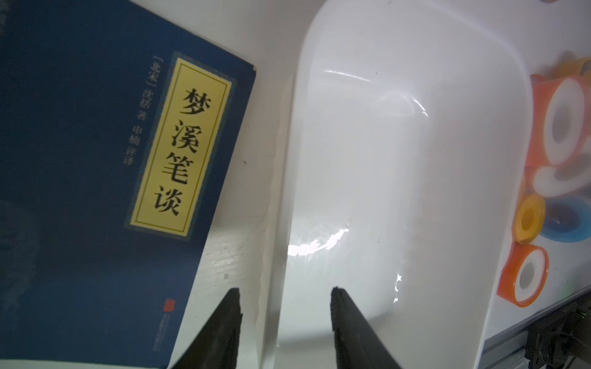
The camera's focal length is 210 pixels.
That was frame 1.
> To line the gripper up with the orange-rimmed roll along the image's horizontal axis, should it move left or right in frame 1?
right
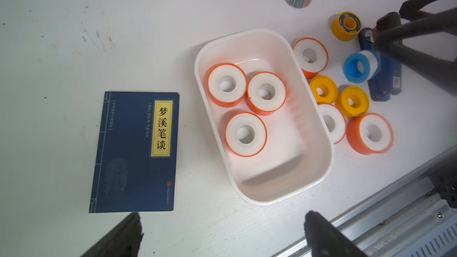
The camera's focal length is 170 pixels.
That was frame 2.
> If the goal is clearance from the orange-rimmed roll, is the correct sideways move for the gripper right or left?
left
